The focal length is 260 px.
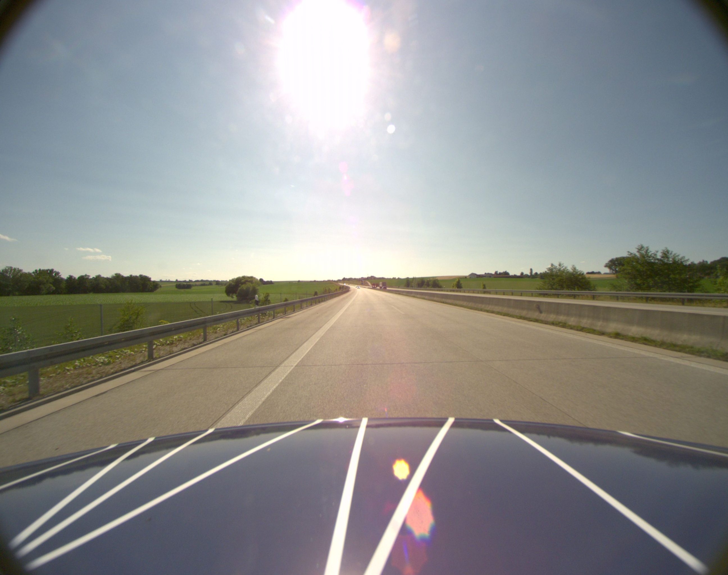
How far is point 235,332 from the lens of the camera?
9703 millimetres

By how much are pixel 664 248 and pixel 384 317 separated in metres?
26.7

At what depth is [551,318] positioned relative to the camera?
941 centimetres

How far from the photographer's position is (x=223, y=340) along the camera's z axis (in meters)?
8.45

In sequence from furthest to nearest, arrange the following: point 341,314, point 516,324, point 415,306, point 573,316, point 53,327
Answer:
point 53,327 > point 415,306 > point 341,314 > point 516,324 > point 573,316

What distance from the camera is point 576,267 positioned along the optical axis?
30.0 m

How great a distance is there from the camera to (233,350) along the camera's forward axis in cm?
718

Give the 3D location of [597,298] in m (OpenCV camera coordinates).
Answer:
(21.49, 0.78, 23.69)

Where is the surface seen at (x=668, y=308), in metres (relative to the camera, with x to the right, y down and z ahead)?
(17.56, 1.06, 14.81)

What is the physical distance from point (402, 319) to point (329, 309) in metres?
8.59

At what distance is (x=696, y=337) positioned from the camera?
5.32 m

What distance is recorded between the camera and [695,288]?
19404mm

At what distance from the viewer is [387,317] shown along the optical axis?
13.7 meters

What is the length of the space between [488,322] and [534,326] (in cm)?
166

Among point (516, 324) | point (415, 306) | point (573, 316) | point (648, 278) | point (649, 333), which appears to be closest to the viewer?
point (649, 333)

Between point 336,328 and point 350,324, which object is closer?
point 336,328

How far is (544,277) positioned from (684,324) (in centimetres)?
3368

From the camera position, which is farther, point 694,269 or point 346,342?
point 694,269

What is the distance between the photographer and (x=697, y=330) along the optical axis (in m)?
5.32

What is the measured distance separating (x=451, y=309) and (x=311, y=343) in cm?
1142

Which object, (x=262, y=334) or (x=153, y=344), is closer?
(x=153, y=344)

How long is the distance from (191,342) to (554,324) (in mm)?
12340

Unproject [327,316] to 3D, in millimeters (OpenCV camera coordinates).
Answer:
(-2195, 1523, 14826)
